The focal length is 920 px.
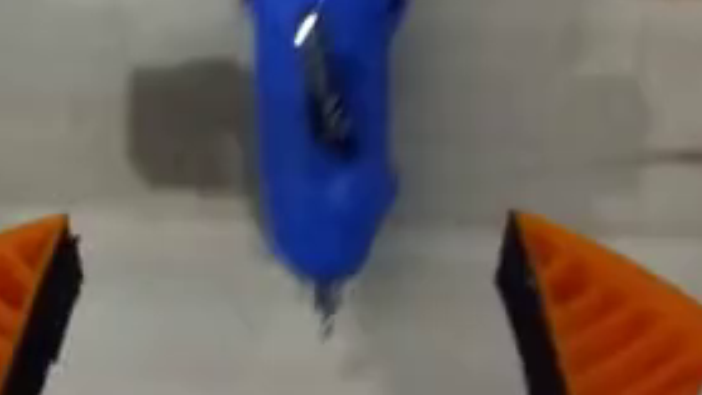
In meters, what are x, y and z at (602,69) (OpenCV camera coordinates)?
(0.095, -0.049, 0.361)

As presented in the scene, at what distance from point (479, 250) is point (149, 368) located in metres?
0.143

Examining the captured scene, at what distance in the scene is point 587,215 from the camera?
1.232ft

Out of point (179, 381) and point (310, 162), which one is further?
point (179, 381)

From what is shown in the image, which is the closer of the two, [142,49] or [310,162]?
[310,162]

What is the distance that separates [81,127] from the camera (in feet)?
1.136

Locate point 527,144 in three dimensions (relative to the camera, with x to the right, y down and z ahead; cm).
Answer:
(6.8, -2.0, 36.6)

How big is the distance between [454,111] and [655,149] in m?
0.081

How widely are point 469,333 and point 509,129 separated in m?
0.086

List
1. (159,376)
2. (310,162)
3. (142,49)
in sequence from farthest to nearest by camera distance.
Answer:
(159,376)
(142,49)
(310,162)

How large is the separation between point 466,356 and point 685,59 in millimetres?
144

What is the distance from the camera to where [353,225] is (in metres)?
0.316

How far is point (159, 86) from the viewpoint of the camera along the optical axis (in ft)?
1.133

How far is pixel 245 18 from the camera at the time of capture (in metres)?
0.343

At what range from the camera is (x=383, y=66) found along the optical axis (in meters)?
0.309

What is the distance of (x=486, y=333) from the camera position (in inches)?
15.15

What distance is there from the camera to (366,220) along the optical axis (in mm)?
318

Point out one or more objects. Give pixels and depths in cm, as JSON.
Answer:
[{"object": "screwdriver", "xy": [320, 49], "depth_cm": 29.7}]
